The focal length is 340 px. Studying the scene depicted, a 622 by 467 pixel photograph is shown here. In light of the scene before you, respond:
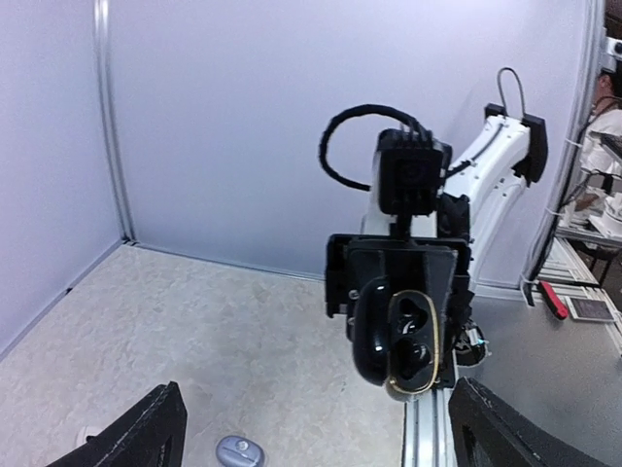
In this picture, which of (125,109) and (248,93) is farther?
(125,109)

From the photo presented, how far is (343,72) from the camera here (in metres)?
0.579

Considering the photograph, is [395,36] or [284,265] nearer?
[395,36]

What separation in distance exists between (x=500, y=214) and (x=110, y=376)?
661mm

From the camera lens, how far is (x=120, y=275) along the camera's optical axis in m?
0.691

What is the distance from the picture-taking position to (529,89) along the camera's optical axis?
1.689ft

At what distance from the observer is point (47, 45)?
1.534ft

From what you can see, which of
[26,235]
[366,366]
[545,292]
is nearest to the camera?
[366,366]

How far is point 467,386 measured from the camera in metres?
0.085

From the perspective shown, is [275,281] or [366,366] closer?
[366,366]

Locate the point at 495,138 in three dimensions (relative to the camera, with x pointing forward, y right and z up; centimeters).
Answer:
(37.9, 23.0, 12.0)

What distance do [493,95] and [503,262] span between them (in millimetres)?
366

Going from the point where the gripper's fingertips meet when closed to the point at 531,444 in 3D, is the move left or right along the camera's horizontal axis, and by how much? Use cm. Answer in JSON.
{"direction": "right", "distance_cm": 4.6}

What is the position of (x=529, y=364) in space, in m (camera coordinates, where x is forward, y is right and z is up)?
(0.510, 0.397, -0.238)

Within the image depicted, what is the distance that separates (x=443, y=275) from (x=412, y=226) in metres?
0.054

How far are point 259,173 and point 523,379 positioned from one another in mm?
650

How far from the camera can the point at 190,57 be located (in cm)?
61.4

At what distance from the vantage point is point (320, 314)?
63.3 cm

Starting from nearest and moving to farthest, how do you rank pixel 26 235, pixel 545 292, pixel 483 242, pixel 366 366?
pixel 366 366, pixel 483 242, pixel 26 235, pixel 545 292

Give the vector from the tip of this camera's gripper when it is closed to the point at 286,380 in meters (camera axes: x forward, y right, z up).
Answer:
(0.403, -0.041, -0.175)

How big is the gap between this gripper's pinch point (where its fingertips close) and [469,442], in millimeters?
48

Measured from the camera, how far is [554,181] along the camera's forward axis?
58.0cm

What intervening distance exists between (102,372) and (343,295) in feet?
1.561

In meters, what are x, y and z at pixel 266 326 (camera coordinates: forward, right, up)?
(0.599, -0.081, -0.165)

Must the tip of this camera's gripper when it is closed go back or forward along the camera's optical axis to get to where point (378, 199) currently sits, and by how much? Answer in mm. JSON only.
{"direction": "forward", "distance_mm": 109}

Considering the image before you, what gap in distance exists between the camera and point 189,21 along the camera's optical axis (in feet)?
1.888

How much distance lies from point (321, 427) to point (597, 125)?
0.733 m
